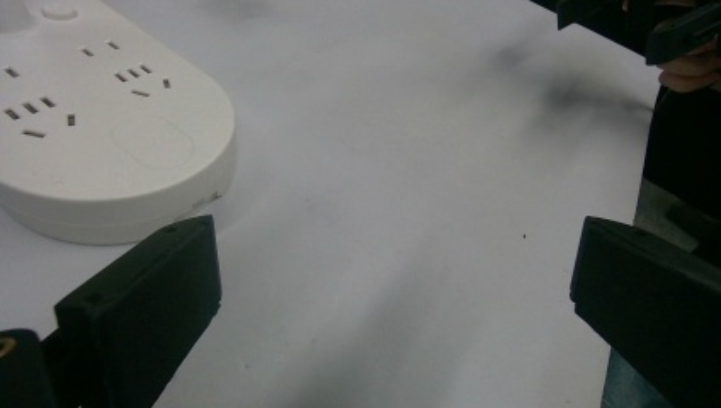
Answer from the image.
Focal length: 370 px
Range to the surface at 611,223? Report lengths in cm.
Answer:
8 centimetres
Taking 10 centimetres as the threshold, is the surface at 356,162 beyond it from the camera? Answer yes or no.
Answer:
Yes
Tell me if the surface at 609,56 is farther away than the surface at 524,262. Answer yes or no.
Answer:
Yes
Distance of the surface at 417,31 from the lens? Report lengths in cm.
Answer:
36 centimetres
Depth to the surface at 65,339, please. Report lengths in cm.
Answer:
6 centimetres
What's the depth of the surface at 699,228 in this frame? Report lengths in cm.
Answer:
132 centimetres
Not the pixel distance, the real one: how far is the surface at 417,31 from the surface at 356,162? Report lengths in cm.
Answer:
20 centimetres
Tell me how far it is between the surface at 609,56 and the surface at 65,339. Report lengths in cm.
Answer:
56 centimetres
